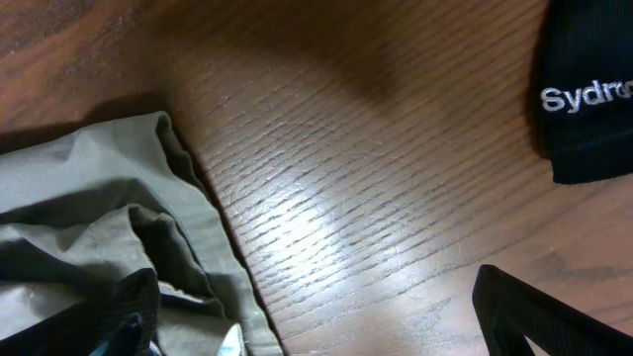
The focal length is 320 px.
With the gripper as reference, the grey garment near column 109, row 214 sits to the left.
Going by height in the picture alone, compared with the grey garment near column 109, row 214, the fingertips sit lower.
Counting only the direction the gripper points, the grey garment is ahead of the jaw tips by 0.041 metres.
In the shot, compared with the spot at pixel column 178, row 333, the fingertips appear higher.
